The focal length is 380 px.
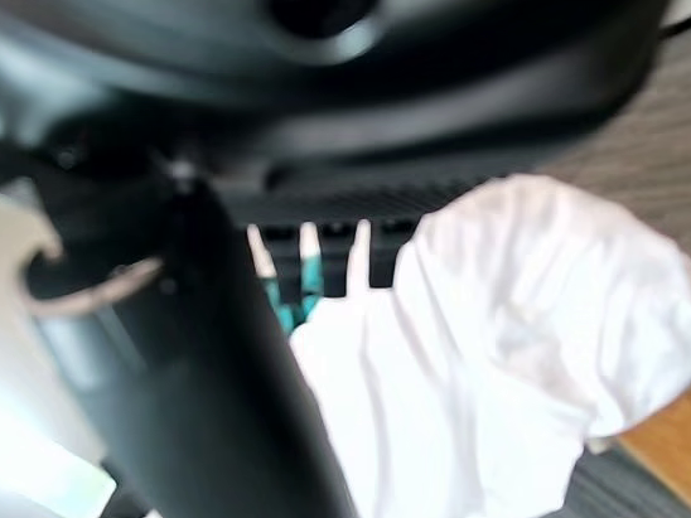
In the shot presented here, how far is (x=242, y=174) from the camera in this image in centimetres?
5.7

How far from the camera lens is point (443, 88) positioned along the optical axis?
0.159 feet

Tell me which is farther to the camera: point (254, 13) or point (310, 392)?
point (310, 392)

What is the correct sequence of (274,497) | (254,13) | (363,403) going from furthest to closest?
(363,403) > (274,497) > (254,13)

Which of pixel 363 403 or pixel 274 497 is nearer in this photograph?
pixel 274 497

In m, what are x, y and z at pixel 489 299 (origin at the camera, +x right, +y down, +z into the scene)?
(0.137, 0.039, 0.364)

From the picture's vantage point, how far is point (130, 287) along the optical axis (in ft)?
0.154

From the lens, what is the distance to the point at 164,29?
4.1 centimetres

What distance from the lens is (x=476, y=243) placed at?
14.88 inches

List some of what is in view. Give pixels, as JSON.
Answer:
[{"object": "white sheet", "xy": [525, 352]}]

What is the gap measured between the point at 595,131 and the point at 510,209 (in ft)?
1.141

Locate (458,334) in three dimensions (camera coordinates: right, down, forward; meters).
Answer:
(0.108, 0.073, 0.363)

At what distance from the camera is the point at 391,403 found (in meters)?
0.360

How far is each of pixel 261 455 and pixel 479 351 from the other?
1.084ft

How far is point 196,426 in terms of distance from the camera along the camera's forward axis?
0.053 meters

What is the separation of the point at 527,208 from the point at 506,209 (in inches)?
0.78

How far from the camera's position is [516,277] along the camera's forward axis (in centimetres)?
36.7

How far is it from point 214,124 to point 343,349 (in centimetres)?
36.4
